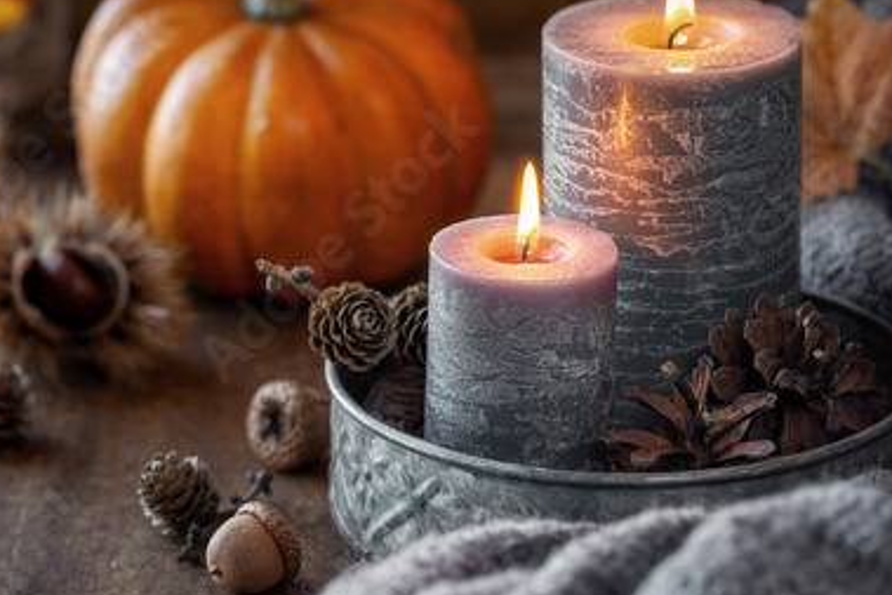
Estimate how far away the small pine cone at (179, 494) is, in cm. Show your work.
Edges: (176, 452), (176, 536)
Real span ≈ 2.4 cm
Span in pixels = 536 − 452 = 84 px
Focal length ≈ 2910 px
Distance = focal length × real span / span in pixels = 2910 × 2.4 / 84 = 83.1 cm
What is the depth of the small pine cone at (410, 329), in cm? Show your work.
Edges: (419, 282), (419, 367)
Real span ≈ 2.4 cm
Span in pixels = 367 − 282 = 85 px
Distance = focal length × real span / span in pixels = 2910 × 2.4 / 85 = 82.2 cm
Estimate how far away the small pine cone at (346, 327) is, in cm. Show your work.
Edges: (352, 281), (352, 371)
Real span ≈ 2.5 cm
Span in pixels = 371 − 281 = 90 px
Distance = focal length × real span / span in pixels = 2910 × 2.5 / 90 = 80.8 cm
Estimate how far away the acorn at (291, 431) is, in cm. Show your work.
Edges: (286, 379), (286, 472)
Real span ≈ 2.8 cm
Span in pixels = 472 − 379 = 93 px
Distance = focal length × real span / span in pixels = 2910 × 2.8 / 93 = 87.6 cm
